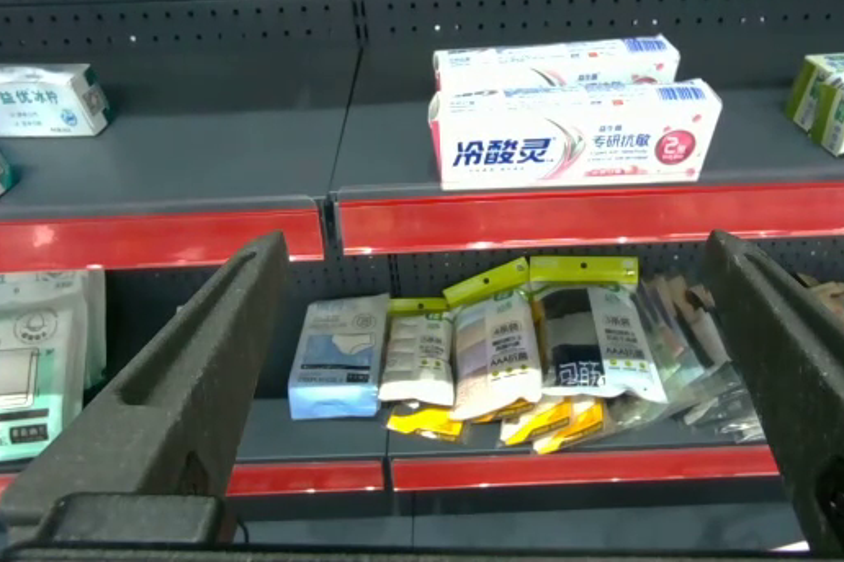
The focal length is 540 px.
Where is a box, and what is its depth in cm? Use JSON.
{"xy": [596, 134], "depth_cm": 34.7}
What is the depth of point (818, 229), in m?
0.404
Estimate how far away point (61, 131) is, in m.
0.461
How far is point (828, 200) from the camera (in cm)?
39.2
